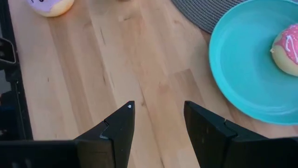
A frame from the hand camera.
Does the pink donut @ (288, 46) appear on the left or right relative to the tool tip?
right
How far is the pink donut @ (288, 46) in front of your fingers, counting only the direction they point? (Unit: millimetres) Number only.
128
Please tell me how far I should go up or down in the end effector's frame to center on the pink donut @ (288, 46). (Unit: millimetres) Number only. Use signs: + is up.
29
